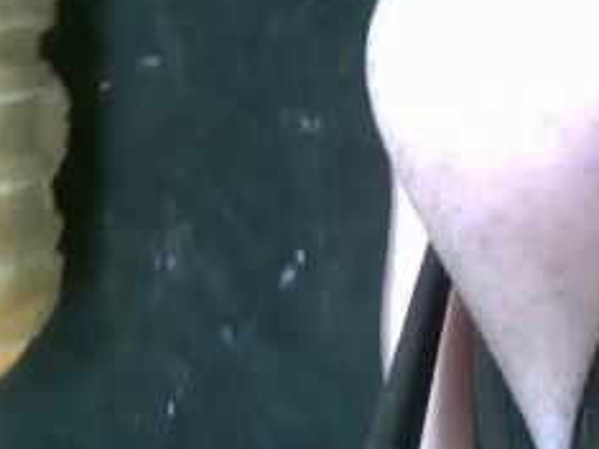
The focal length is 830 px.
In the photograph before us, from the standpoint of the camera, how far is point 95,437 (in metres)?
0.232

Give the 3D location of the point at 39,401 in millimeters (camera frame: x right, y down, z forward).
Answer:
(-66, 47, 231)

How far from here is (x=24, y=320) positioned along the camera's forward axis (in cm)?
19.6

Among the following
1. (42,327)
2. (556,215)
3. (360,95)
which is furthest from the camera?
(42,327)

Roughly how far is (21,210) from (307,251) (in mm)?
61

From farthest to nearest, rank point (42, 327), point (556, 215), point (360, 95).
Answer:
point (42, 327)
point (360, 95)
point (556, 215)

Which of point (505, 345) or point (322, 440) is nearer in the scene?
point (505, 345)

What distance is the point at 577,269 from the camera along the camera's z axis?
90mm

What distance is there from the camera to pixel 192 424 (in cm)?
22.4

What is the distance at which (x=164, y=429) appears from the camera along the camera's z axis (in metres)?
0.227

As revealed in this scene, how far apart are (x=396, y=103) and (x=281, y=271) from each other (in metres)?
0.105

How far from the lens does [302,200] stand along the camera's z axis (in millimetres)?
194

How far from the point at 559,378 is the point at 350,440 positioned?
13.2 cm

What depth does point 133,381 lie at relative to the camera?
8.77 inches

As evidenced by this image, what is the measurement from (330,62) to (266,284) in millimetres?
56

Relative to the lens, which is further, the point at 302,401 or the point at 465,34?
the point at 302,401

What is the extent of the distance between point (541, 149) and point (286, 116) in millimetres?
105

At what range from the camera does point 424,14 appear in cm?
9.7

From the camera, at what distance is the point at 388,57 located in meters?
0.102

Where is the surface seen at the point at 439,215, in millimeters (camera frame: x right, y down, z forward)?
(17, -1, 96)

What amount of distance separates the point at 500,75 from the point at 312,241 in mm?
111

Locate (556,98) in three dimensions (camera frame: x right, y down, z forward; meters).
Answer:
(0.028, -0.014, 0.087)
